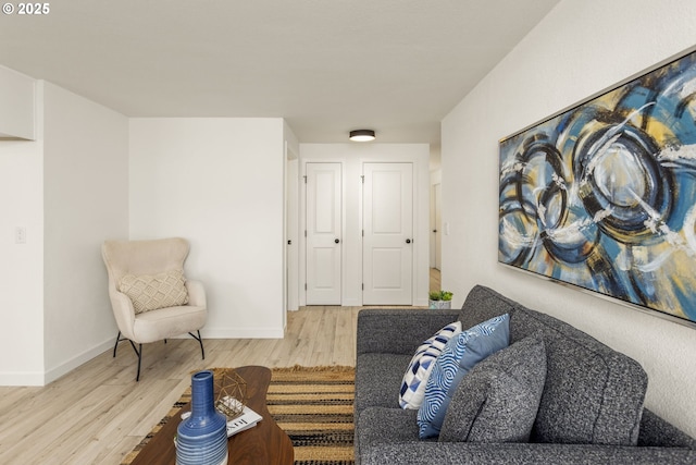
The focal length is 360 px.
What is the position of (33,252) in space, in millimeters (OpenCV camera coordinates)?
(-2358, 147, 2693)

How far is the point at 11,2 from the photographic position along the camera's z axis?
1774 millimetres

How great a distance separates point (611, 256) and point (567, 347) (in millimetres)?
415

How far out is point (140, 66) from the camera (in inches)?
96.4

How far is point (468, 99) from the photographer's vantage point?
2.93m

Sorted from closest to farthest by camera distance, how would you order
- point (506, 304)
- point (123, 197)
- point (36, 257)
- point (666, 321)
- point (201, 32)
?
point (666, 321), point (506, 304), point (201, 32), point (36, 257), point (123, 197)

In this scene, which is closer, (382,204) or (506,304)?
(506,304)

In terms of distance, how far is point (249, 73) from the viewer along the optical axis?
2568mm

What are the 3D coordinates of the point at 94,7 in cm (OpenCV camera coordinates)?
(-124, -110, 175)

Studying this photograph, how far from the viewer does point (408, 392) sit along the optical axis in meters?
1.44

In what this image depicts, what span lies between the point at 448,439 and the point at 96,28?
253cm

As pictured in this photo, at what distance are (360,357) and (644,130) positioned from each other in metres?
1.65

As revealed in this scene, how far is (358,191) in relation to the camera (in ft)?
16.5

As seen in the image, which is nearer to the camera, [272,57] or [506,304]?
[506,304]

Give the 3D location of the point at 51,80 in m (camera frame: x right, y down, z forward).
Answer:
(-2.22, -1.14, 2.69)

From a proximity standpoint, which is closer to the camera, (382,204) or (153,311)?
(153,311)

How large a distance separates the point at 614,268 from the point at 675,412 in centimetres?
46

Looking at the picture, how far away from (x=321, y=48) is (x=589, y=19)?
137 centimetres

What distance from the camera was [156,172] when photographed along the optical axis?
373 cm

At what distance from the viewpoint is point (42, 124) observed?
2684 mm

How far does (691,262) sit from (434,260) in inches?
312

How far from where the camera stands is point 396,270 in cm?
509

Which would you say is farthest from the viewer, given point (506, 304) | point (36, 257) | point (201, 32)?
point (36, 257)
